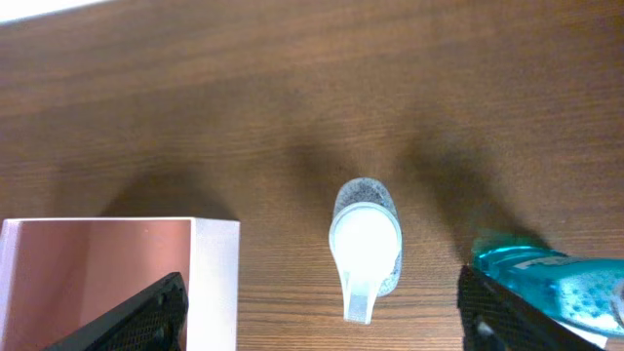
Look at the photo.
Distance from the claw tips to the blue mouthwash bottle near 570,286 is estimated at 15.5 centimeters.
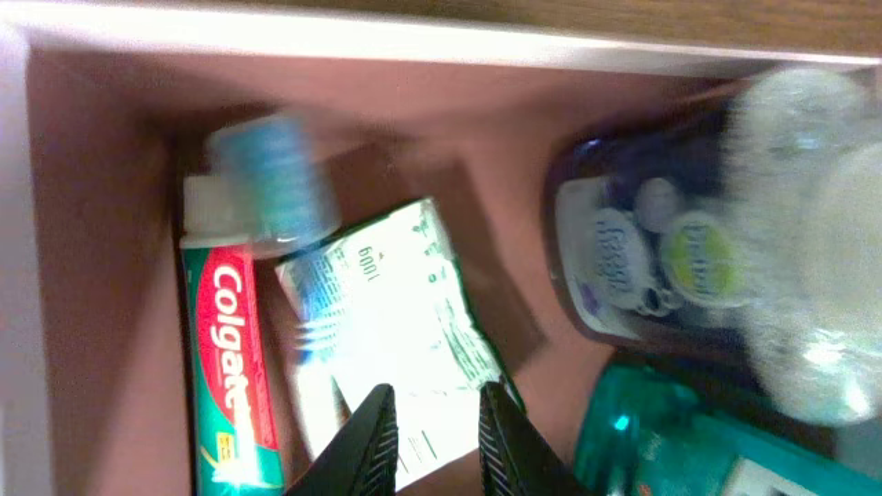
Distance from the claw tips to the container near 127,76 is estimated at 9.8 centimeters.
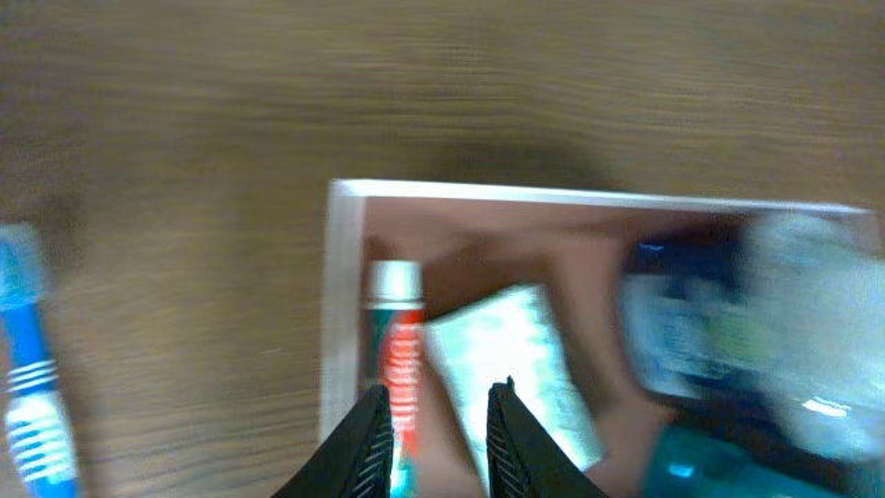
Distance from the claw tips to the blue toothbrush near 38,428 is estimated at 18.8 centimeters.
